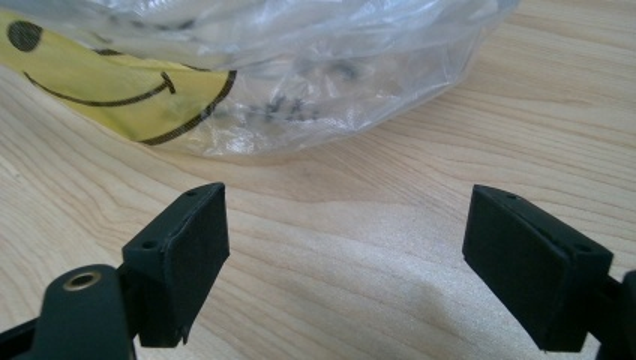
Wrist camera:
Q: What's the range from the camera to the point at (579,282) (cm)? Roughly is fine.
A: roughly 6 cm
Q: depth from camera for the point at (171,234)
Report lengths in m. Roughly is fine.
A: roughly 0.07 m
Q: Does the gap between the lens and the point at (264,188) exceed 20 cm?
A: nope
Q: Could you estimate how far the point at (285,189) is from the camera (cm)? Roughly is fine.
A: roughly 15 cm
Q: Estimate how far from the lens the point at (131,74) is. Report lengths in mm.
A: roughly 144 mm
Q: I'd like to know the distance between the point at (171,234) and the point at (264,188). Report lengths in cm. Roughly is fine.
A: roughly 9 cm
